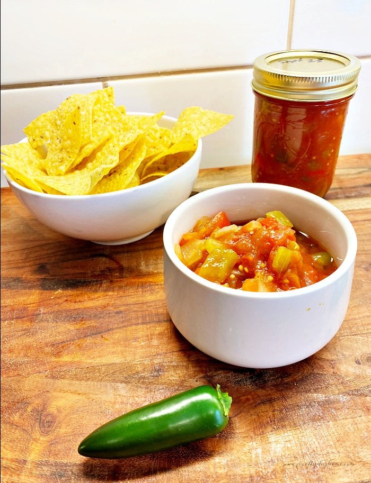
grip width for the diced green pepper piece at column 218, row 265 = 1.7 centimetres
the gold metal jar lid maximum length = 6.9 centimetres
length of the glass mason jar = 9.4 centimetres
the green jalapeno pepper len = 8.3 centimetres
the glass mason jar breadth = 6.1 centimetres
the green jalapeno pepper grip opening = 2.4 centimetres
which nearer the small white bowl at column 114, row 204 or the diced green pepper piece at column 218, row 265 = The diced green pepper piece
